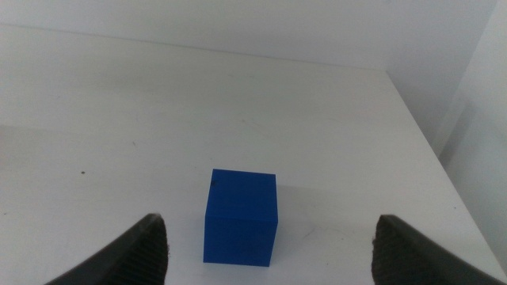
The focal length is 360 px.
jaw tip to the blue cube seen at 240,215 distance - 12 cm.
